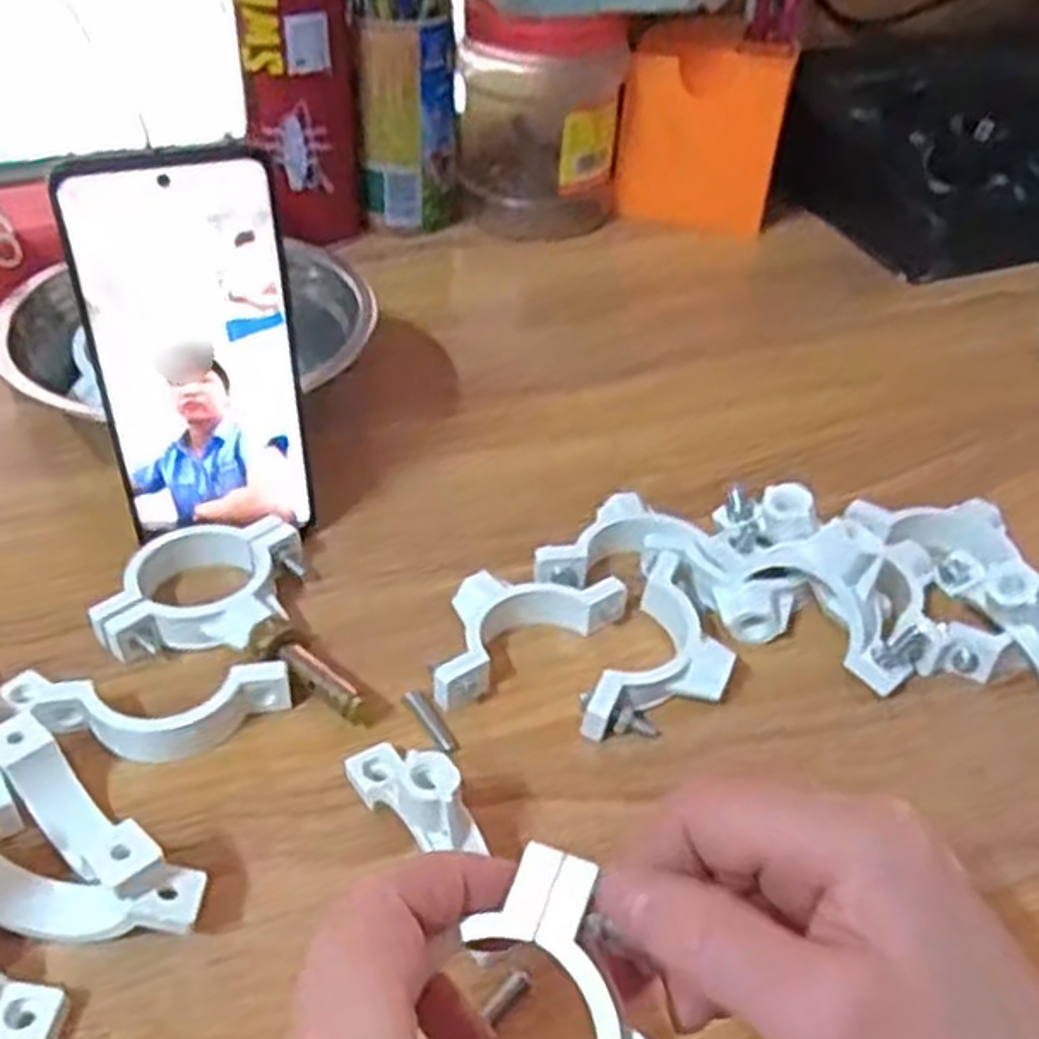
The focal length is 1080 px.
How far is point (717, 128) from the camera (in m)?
0.640
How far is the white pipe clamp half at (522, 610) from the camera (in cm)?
42.1
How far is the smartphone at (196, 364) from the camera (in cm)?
41.0
